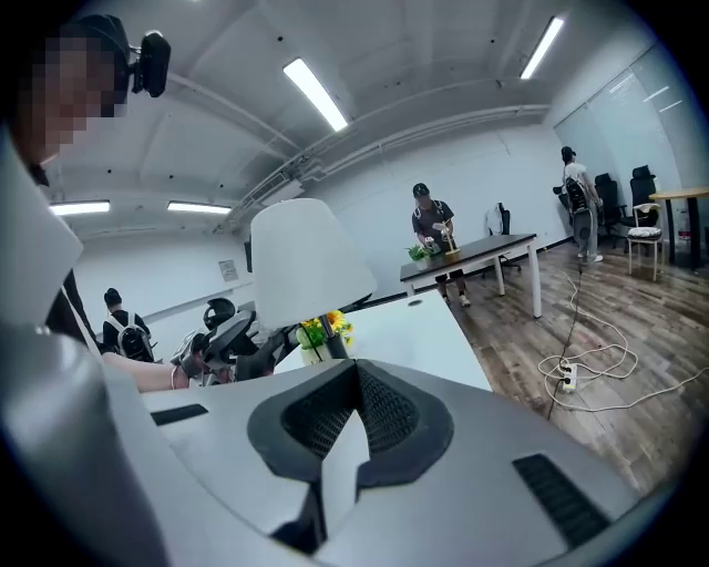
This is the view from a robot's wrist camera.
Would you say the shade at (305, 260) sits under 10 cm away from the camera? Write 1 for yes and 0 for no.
0

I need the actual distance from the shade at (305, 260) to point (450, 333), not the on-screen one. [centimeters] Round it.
They're about 39 cm apart.

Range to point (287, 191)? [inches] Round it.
Maybe 127 in.

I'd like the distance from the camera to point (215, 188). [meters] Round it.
Roughly 2.70 m from the viewpoint.

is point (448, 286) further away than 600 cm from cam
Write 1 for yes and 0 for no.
0

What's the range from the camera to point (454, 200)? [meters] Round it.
Looks like 2.66 m.

